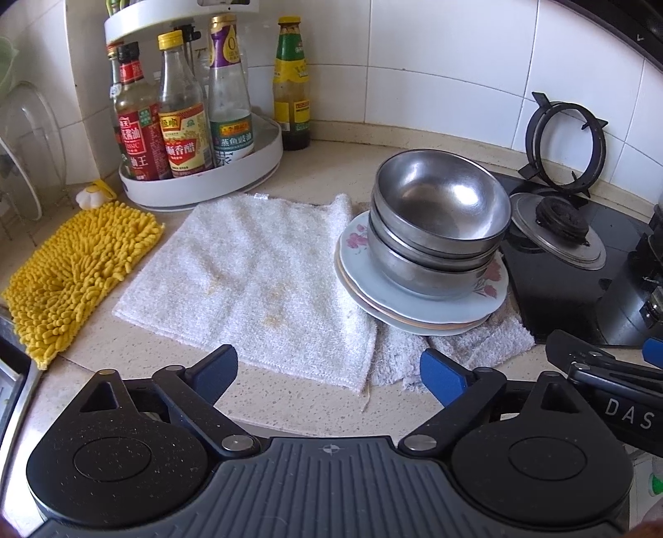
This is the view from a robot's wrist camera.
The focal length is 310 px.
**Going by depth from the camera, is the point at (459, 406) the nearer one relative to the point at (229, 400)? (Y/N)**
Y

**Going by depth from the camera, is the point at (333, 320) the nearer one relative to the point at (446, 39)? (Y/N)**
Y

**Compute the depth of the point at (367, 381) in camera coordinates. Report lengths in cm. Just the number.**
22.6

**how far the point at (446, 39) from the point at (229, 400)
Report lengths in cm. Just the number.**
61.9

**Say how far the point at (333, 320) is from the point at (459, 406). Report lengths in cm. Just the number.**
19.3

**Camera-to-point at (79, 324) range? Report lengths in cm. Just the number.**
24.2

